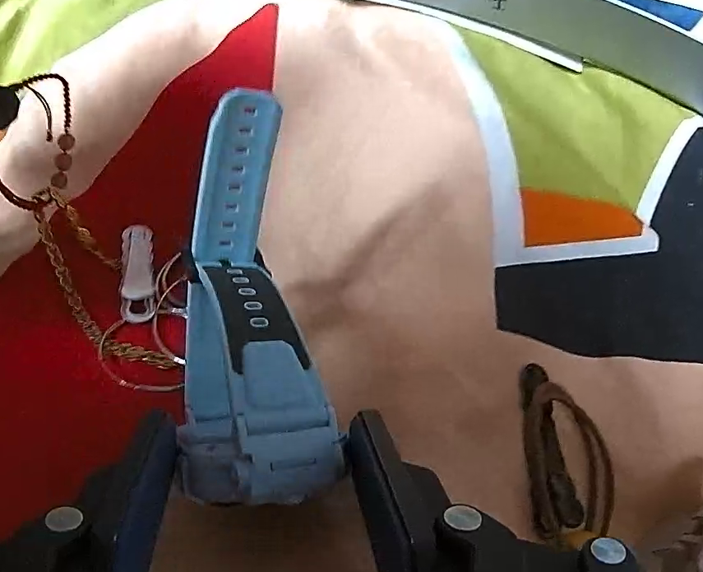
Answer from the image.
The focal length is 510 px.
**Question:** If I drew a straight line from point column 585, row 50 to point column 421, row 101, how long would it be, in cm? A rough figure will do. Digits only.
**Answer:** 9

**Question:** Let me check the distance from point column 600, row 486 to point column 423, row 405. Give it in cm. A rough figure will do. Digits only.
**Answer:** 7

**Question:** Along the viewing direction, how far away is point column 585, row 50, in cm? A rough figure will do. Digits only.
**Answer:** 20

**Question:** What's the camera's distance to point column 629, row 304, in cm? A rough figure will do. Digits only.
**Answer:** 17

**Question:** Estimate how far point column 215, row 226 lies from point column 155, row 304 in the physical scene. Give it in cm. A rough figure will do. Digits only.
**Answer:** 6

**Question:** Find the distance between point column 215, row 226 and the camera. Give it in cm. A rough figure will do. Digits only.
**Answer:** 14

**Question:** In this picture, how far from the camera is point column 423, row 405, in cm? A rough figure will do. Digits only.
**Answer:** 15

